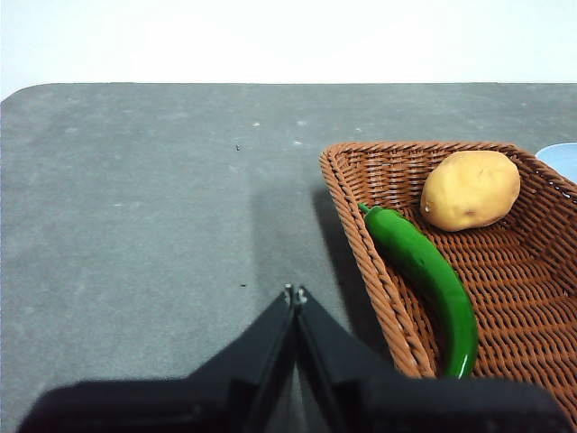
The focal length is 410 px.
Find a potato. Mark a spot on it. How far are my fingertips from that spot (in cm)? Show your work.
Where the fingertips would meet: pixel (295, 299), depth ~ 13.3 cm
Potato: pixel (471, 189), depth ~ 31.5 cm
Forward = object depth - fingertip depth = 31.5 - 13.3 = 18.2 cm
Right of the fingertips ~ 13.5 cm
Down from the fingertips ~ -4.8 cm
Straight-line distance = sqrt(forward**2 + right**2 + down**2) = sqrt(18.2**2 + 13.5**2 + (-4.8)**2) = 23.2 cm
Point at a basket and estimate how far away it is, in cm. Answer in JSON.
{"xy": [516, 263], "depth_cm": 31.7}
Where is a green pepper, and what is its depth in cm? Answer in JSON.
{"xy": [409, 252], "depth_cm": 28.2}
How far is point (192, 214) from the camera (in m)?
0.368
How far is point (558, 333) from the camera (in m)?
0.261
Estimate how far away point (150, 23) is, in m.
0.628
